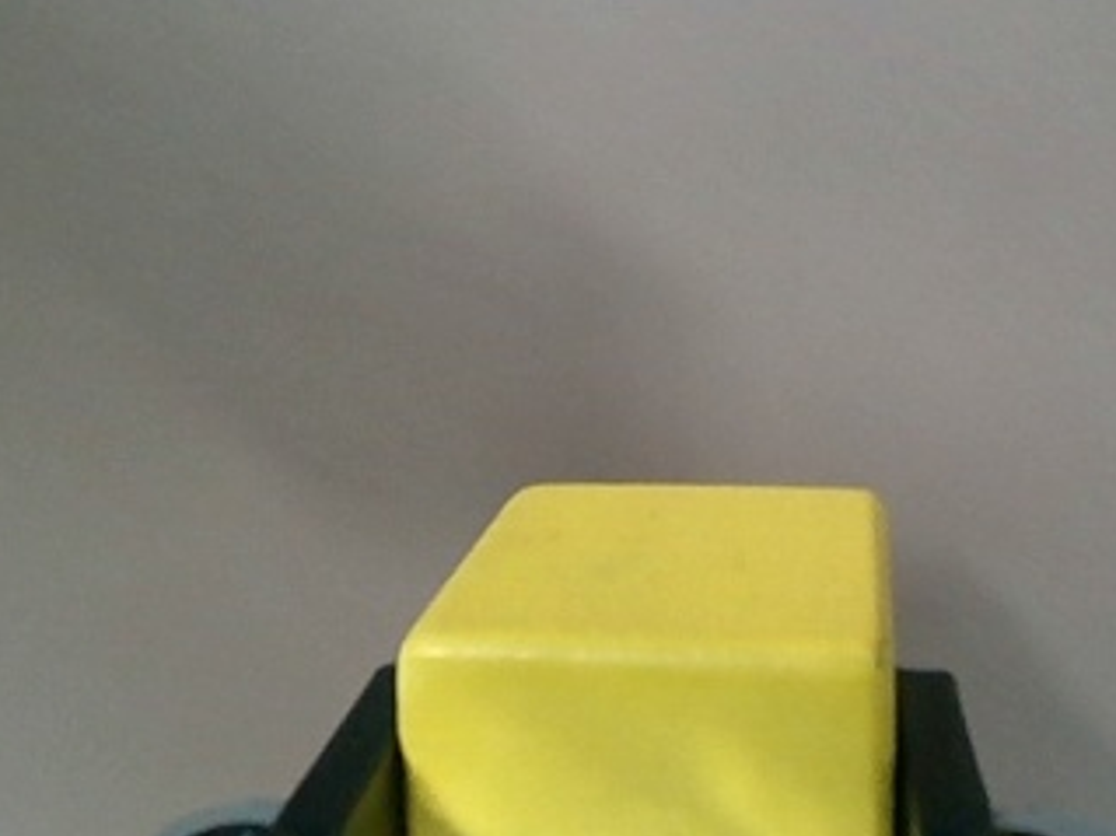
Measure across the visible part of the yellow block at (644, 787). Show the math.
True size ≈ 4.6 cm
Opposite edges: (411, 787), (890, 787)
Size in the image = 890 - 411 = 479 px
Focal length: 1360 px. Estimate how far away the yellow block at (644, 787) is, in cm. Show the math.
Depth = focal length * true size / size in the image = 1360 * 4.6 / 479 = 13.1 cm
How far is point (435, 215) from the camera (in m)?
0.236
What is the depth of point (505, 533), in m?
0.155
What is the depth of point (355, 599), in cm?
24.4
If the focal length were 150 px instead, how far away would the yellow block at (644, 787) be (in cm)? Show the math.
Depth = focal length * true size / size in the image = 150 * 4.6 / 479 = 1.4 cm
